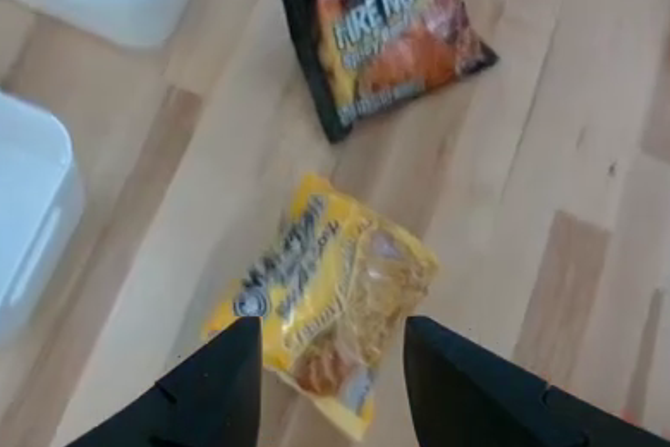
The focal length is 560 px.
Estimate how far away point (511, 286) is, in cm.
39.7
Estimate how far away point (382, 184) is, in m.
0.398
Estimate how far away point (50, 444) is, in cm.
33.7
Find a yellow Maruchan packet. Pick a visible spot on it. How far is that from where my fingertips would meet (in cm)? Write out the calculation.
Where the fingertips would meet: at (333, 343), depth ≈ 11.0 cm
Yellow Maruchan packet: at (325, 301), depth ≈ 33.7 cm
Forward = object depth − fingertip depth = 33.7 − 11.0 = 22.7 cm
Right of the fingertips ≈ 1.6 cm
Down from the fingertips ≈ 1.5 cm
Distance = √(forward² + right² + down²) = √(22.7² + 1.6² + 1.5²) = 22.8 cm
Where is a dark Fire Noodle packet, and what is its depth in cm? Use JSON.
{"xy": [383, 26], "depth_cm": 37.2}
